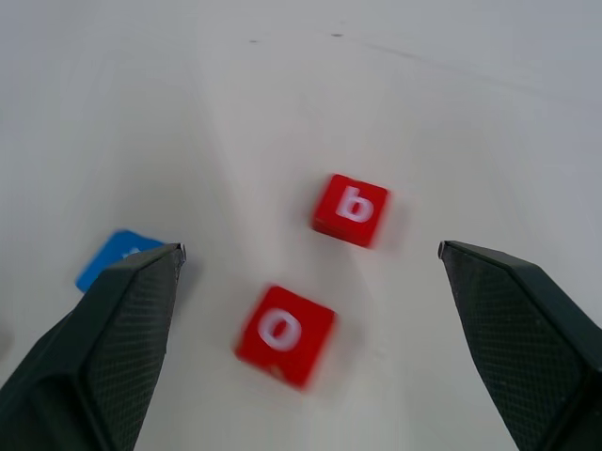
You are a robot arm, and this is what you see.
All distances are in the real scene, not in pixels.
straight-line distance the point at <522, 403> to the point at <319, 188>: 13.6 cm
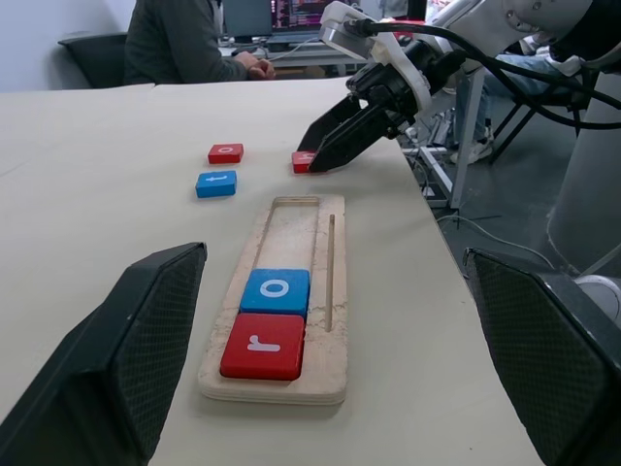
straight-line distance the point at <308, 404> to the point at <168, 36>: 98.0 cm
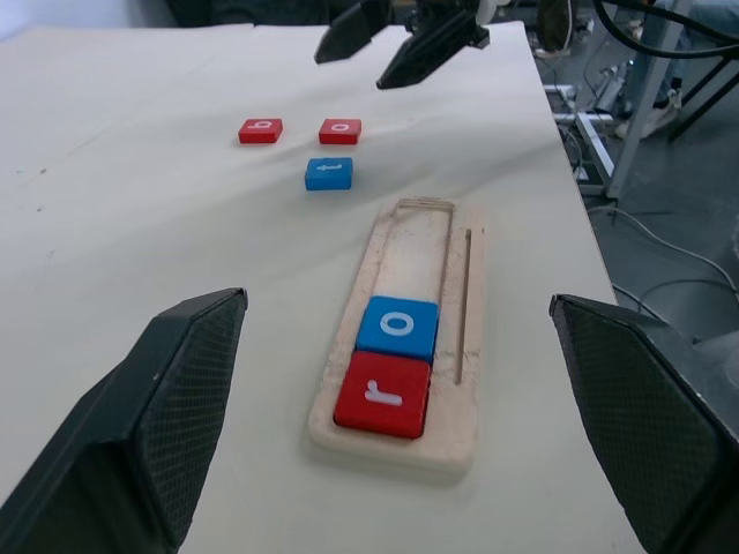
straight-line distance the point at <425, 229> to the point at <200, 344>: 18.3 cm
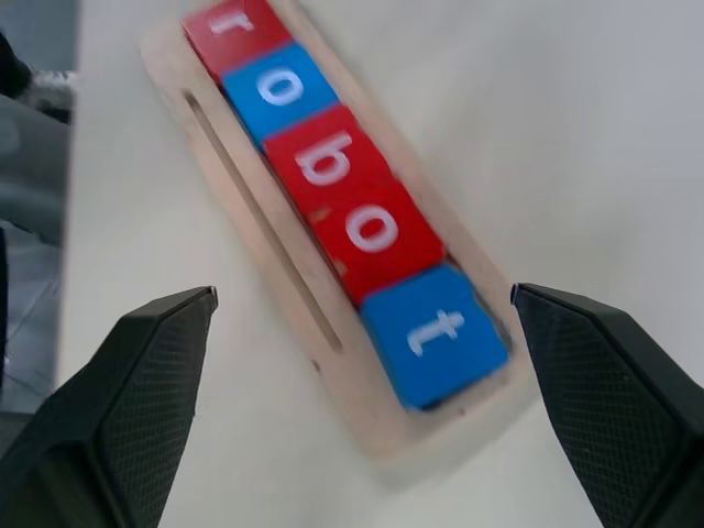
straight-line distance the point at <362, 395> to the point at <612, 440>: 6.4 cm
